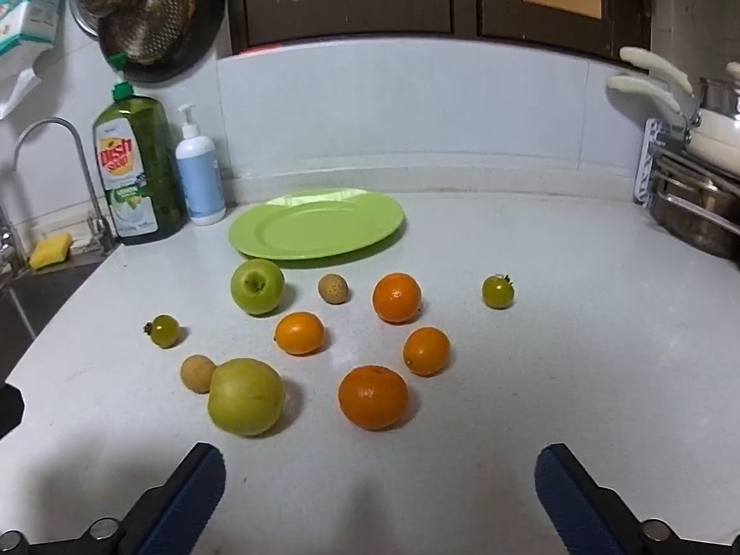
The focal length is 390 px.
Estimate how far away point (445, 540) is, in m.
0.184
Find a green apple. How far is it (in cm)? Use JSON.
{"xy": [259, 281], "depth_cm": 32.9}
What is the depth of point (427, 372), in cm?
27.3
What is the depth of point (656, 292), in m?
0.364
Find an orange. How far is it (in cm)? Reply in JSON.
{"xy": [372, 393], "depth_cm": 22.9}
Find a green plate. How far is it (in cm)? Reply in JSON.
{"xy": [330, 221], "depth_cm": 50.4}
